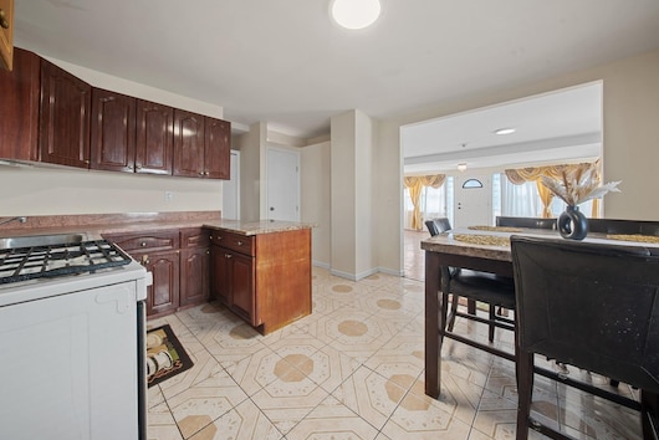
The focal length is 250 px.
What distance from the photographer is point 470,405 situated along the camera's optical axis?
1419mm

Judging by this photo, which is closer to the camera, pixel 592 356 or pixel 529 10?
pixel 592 356

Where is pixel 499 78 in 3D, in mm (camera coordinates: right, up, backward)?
(1749, 1470, -2449)

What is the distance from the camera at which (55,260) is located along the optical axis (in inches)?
37.9

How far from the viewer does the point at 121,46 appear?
1915mm

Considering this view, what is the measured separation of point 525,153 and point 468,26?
493 centimetres

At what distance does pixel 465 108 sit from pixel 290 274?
2.87 meters

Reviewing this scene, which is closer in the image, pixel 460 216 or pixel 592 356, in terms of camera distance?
pixel 592 356

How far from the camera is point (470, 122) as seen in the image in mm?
3813

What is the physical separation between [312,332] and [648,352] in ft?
5.99

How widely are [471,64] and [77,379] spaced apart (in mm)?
3177

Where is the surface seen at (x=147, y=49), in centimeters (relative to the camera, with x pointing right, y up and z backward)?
(-152, 144, -195)

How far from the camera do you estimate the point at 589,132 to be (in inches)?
170

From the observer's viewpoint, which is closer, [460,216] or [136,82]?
[136,82]

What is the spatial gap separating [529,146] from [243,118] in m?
5.60

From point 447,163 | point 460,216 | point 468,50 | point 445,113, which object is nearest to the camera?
point 468,50

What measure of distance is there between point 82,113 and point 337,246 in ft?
9.92

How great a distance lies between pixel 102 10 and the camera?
1.55 metres

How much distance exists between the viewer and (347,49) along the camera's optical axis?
1970mm

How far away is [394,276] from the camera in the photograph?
368 cm

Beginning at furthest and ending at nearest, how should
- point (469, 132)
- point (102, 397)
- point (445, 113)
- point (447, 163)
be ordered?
point (447, 163) > point (469, 132) > point (445, 113) > point (102, 397)

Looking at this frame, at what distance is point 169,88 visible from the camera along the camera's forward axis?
104 inches

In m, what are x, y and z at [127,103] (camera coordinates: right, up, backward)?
(-1.93, 1.12, -2.27)
